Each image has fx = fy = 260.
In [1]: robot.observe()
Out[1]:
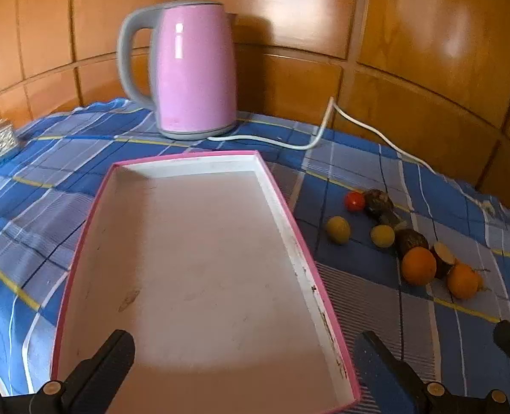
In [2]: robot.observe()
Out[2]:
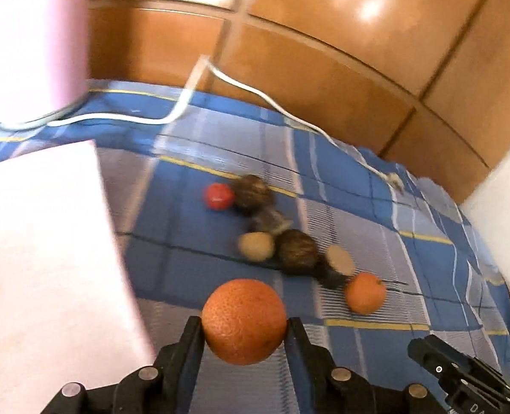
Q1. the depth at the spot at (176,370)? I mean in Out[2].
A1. 6.7 cm

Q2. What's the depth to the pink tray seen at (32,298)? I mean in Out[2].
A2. 12.3 cm

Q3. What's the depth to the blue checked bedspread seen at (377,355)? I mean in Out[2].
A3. 19.5 cm

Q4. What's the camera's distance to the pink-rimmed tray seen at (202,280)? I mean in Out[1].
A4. 20.3 cm

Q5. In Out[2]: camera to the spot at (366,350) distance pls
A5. 19.5 cm

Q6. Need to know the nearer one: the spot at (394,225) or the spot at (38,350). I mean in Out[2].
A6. the spot at (38,350)

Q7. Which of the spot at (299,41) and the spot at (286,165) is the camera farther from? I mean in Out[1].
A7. the spot at (299,41)

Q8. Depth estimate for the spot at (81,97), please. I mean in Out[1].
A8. 66.5 cm

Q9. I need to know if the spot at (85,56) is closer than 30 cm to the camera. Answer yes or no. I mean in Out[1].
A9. no

